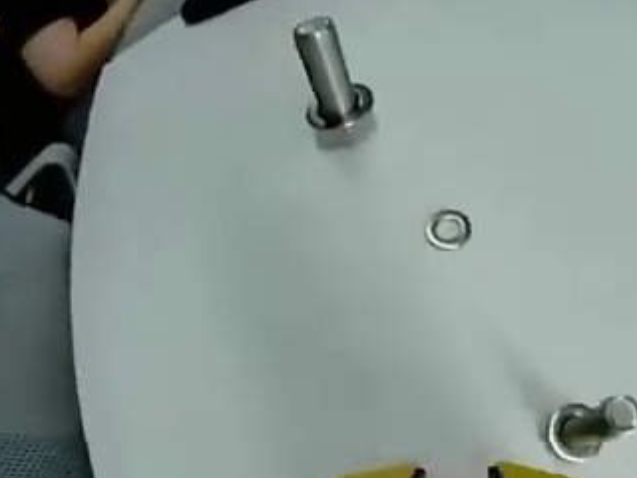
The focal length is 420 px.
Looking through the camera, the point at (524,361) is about 13.5 cm away.
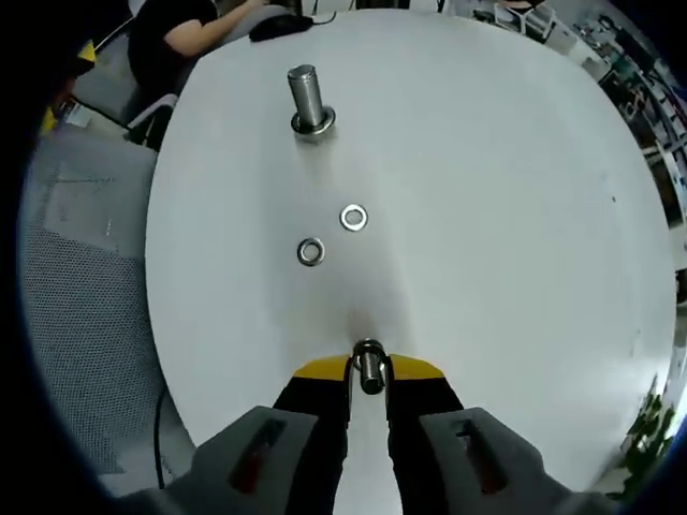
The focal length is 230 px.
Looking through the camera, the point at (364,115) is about 17.5 cm away.
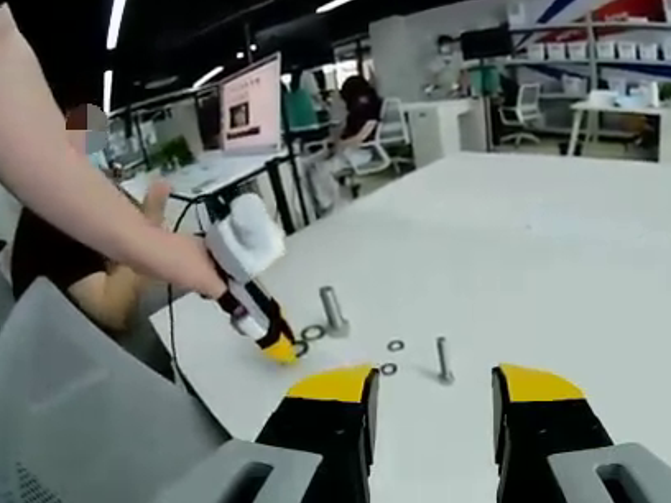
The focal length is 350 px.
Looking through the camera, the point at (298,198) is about 229.0 cm away.
